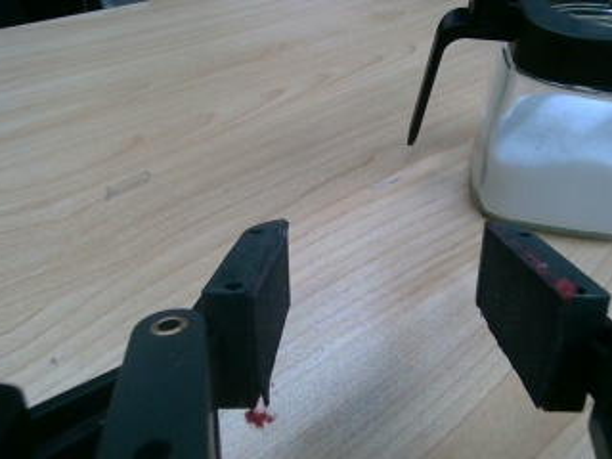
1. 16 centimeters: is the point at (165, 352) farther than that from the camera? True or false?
false
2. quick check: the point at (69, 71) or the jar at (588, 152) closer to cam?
jar at (588, 152)
